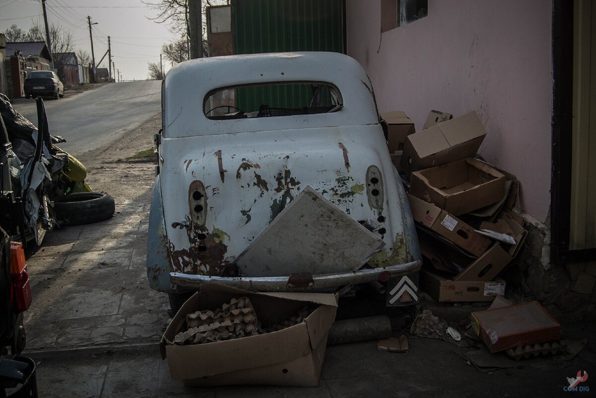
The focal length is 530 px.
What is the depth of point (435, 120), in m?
5.504
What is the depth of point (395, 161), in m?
5.434
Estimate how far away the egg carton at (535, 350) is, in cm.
343.9
